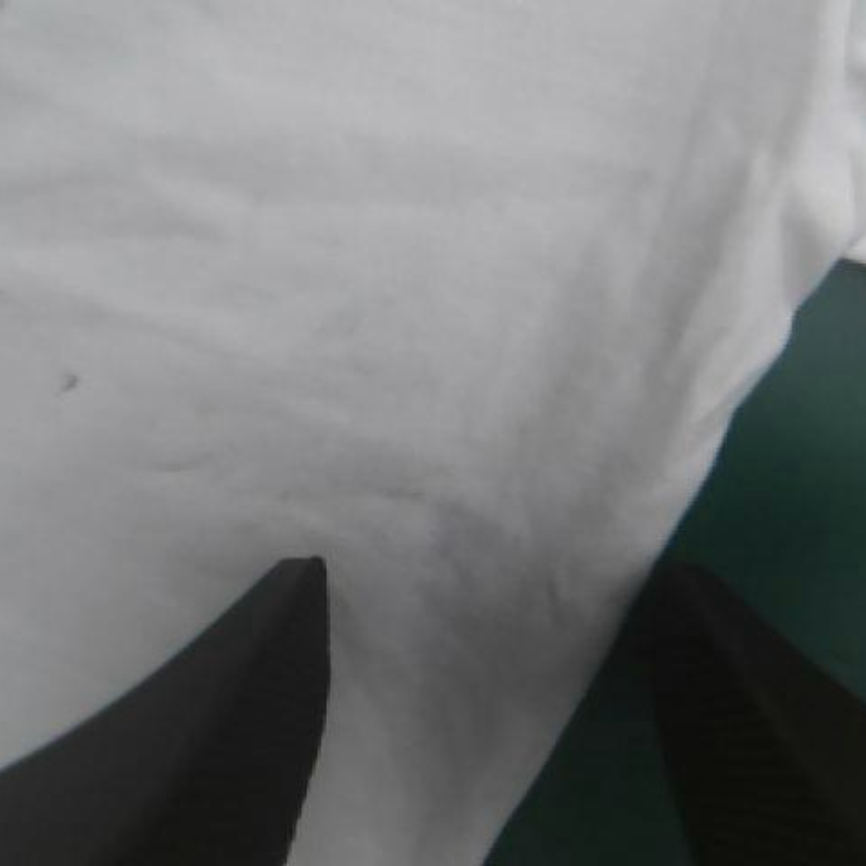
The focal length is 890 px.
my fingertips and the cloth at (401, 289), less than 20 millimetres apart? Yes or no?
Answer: no
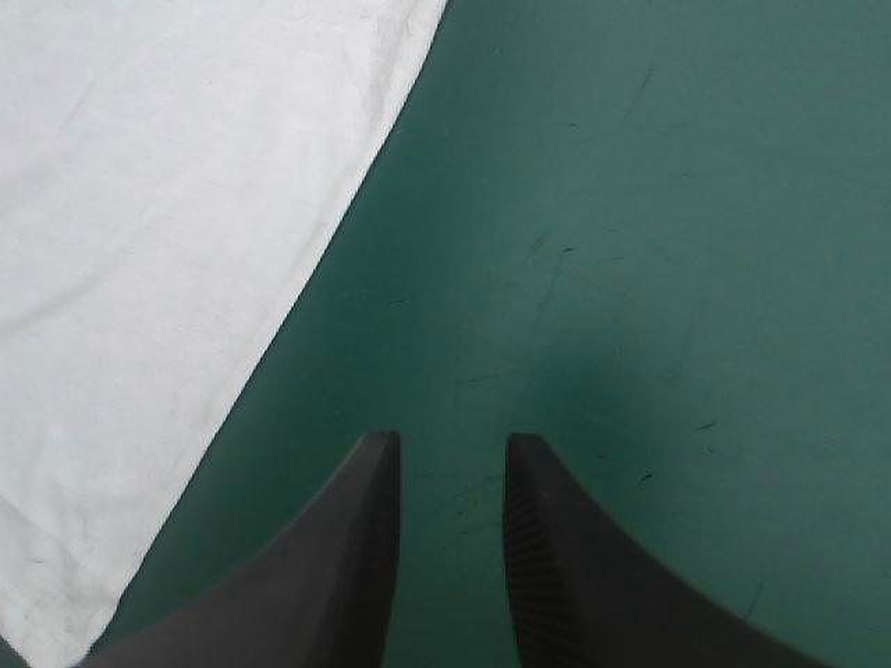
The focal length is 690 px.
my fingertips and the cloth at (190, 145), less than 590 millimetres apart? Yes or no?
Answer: yes
